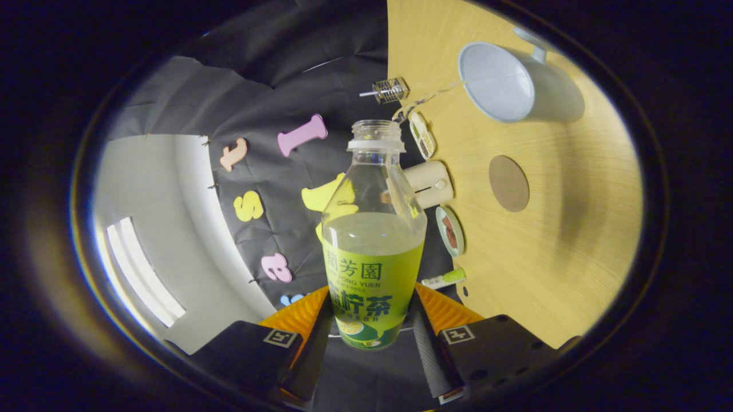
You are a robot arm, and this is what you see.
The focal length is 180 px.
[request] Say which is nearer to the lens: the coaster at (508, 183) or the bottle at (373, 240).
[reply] The bottle is nearer.
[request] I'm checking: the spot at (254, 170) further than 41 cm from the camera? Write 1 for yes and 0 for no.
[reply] 1
